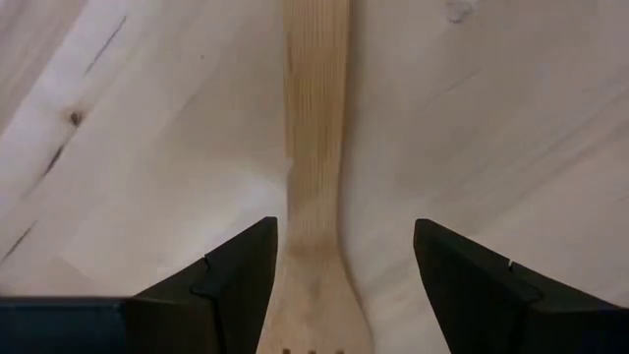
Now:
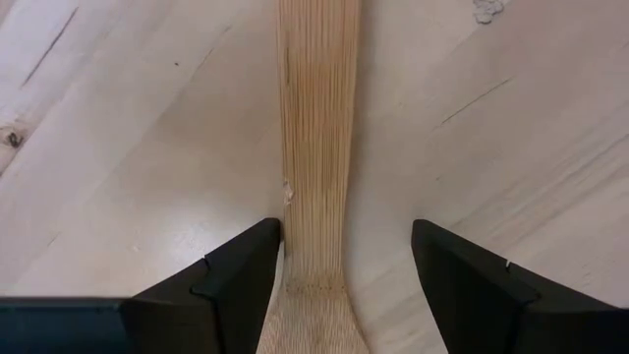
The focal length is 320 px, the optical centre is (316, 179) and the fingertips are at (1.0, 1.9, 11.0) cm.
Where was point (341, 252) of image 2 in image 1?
[336, 219]
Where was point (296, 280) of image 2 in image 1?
[297, 241]
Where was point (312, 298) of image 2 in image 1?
[310, 258]
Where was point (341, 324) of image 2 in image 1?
[337, 285]
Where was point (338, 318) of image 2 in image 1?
[334, 279]
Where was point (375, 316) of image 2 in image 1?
[370, 277]
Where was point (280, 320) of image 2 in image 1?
[284, 276]
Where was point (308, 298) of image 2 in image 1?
[306, 258]
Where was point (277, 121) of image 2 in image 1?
[278, 101]
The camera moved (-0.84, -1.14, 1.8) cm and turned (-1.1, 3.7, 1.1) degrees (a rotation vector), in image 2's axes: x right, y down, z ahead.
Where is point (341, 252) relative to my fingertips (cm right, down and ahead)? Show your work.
Match in image 1: (336, 219)
Lens distortion: small
Corrected for the turn = (336, 219) rotated by (1.1, -3.7, -1.1) degrees = (316, 213)
Parallax in y = 213 - 252 = -39 px
Pixels from centre = 213 - 179 = 34 px
Depth = (focal length · move down - pixels from centre · move ahead) / parallax = (320 · (-1.14) - 34 · 1.8) / (-39) = (-364.8 - 61.2) / (-39) = -426 / (-39) = 10.9 cm
Right of the camera = (x - centre x) · depth / focal length = (341 - 316) · 10.9 / 320 = 0.9 cm
Down from the camera = (y - centre y) · depth / focal length = (252 - 179) · 10.9 / 320 = 2.5 cm
From the fingertips = (right, down, depth) - fingertips = (0.9, 2.5, 10.9) - (1.0, 1.9, 11.0) = (-0.1, 0.6, -0.1) cm
Between the fingers? yes
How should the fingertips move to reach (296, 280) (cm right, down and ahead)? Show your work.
Match in image 1: (297, 241)
Lens distortion: small
Corrected for the turn = (297, 241) rotated by (1.1, -3.7, -1.1) degrees = (277, 236)
Parallax in y = 236 - 280 = -44 px
Pixels from centre = 236 - 179 = 57 px
Depth = (focal length · move down - pixels from centre · move ahead) / parallax = (320 · (-1.14) - 57 · 1.8) / (-44) = (-364.8 - 102.6) / (-44) = -467.4 / (-44) = 10.6 cm
Right of the camera = (x - centre x) · depth / focal length = (296 - 316) · 10.6 / 320 = -0.7 cm
Down from the camera = (y - centre y) · depth / focal length = (280 - 179) · 10.6 / 320 = 3.3 cm
From the fingertips = (right, down, depth) - fingertips = (-0.7, 3.3, 10.6) - (1.0, 1.9, 11.0) = (-1.7, 1.4, -0.4) cm
Between the fingers? maybe
